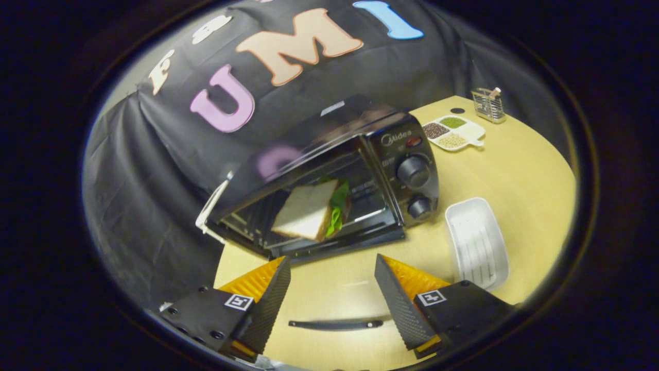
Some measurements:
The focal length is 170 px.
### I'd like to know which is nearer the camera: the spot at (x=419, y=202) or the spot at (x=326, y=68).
the spot at (x=419, y=202)

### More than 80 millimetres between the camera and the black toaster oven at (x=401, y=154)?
yes

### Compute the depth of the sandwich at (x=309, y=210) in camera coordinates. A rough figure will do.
about 232 millimetres

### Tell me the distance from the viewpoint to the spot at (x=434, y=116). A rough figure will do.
about 425 millimetres

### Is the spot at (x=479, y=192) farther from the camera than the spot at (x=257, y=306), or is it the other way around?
the spot at (x=479, y=192)

